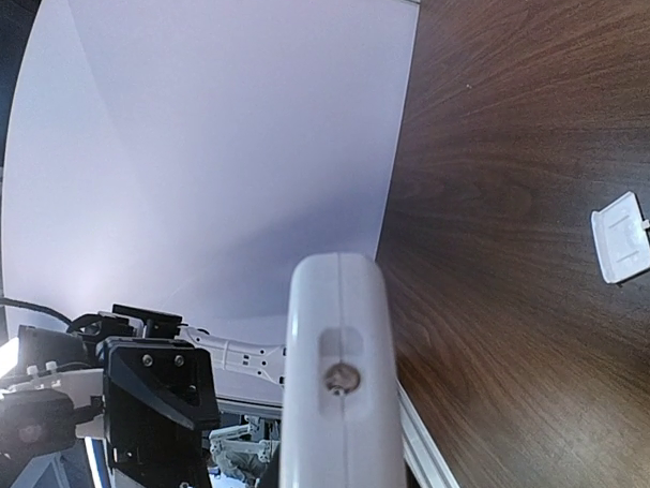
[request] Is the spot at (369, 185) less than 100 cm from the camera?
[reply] yes
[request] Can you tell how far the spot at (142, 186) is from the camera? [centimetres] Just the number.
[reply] 70.5
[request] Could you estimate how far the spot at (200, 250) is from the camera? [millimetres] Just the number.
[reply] 740
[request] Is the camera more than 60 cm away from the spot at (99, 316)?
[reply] no
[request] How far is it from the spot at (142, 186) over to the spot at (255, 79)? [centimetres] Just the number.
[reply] 32.6
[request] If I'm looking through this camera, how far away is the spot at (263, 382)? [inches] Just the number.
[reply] 31.8
